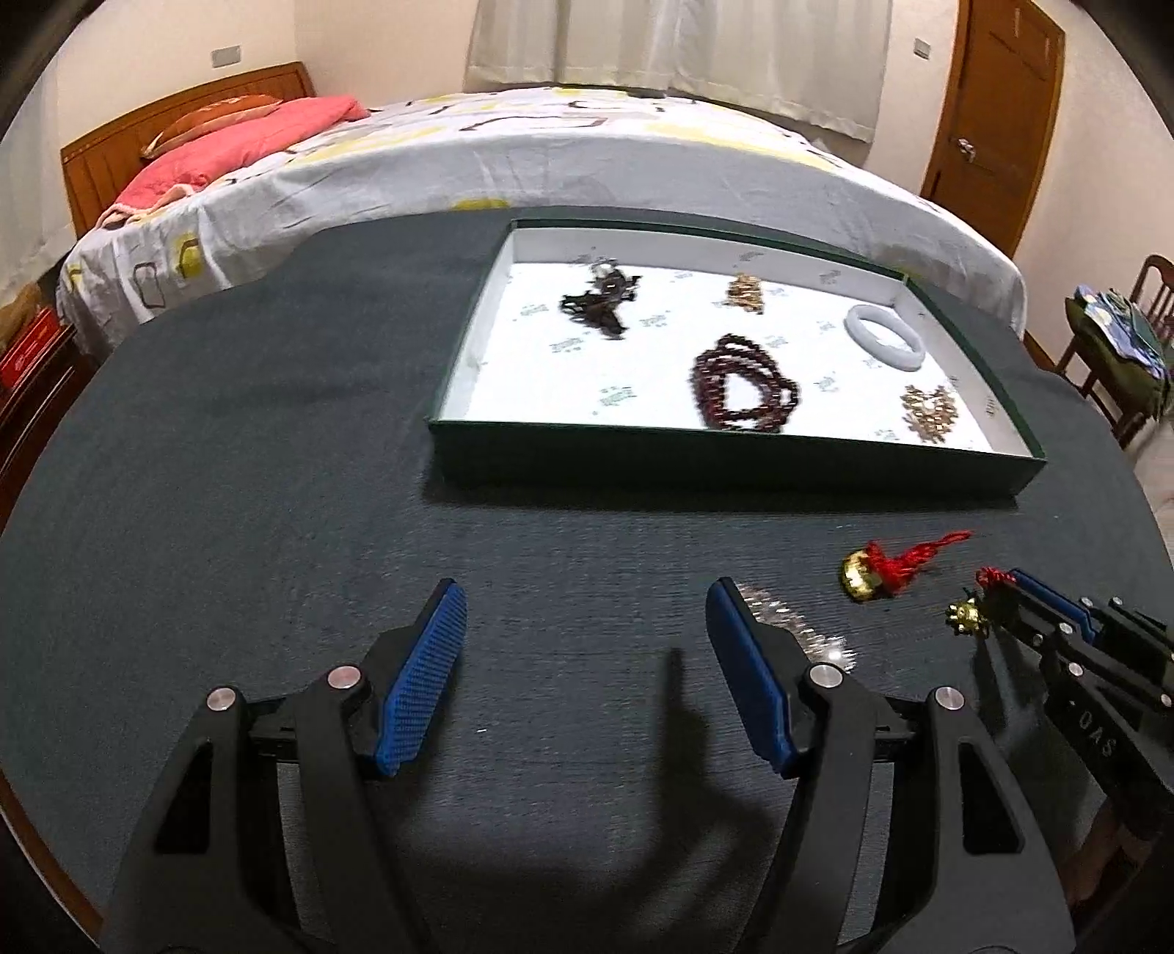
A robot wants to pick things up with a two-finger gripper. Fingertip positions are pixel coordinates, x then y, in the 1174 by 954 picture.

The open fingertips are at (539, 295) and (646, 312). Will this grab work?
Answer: Yes

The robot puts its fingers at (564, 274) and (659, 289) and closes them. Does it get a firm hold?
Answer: Yes

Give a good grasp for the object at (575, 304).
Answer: [[559, 322], [629, 271]]

